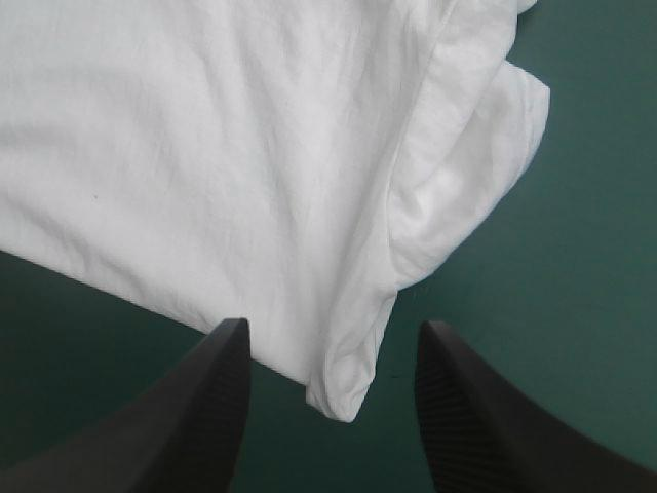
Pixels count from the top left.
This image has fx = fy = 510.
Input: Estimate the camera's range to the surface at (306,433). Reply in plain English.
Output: The estimated depth of the surface at (306,433) from the camera is 11.1 inches.
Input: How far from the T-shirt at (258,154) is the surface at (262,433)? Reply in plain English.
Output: The 3D distance between the surface at (262,433) and the T-shirt at (258,154) comes to 6.2 inches.
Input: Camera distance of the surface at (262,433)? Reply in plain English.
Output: Along the camera's viewing axis, the surface at (262,433) is 11.2 inches out.
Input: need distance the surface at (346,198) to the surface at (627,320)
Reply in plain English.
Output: In the real scene, the surface at (346,198) and the surface at (627,320) are separated by 6.2 inches, point to point.
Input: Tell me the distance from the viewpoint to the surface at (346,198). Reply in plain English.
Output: The distance between the lens and the surface at (346,198) is 11.1 inches.
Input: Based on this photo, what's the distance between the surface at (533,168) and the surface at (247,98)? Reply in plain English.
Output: The segment joining the surface at (533,168) and the surface at (247,98) has a length of 6.4 inches.
